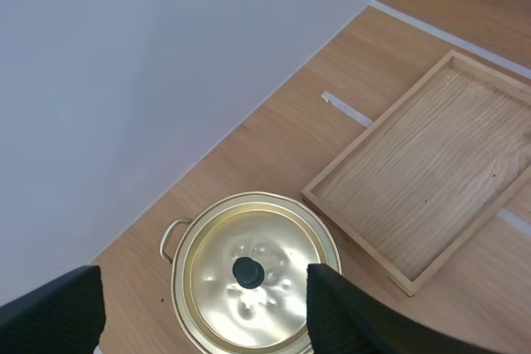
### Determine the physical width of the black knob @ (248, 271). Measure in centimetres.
Roughly 2.8 cm.

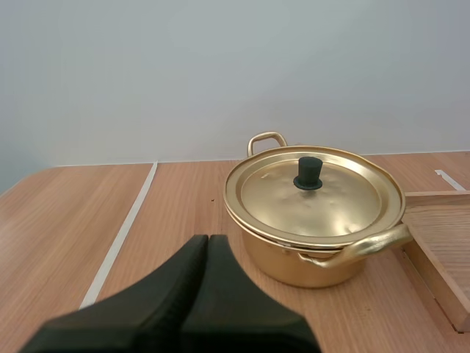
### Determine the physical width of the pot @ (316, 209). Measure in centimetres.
Roughly 16.0 cm.

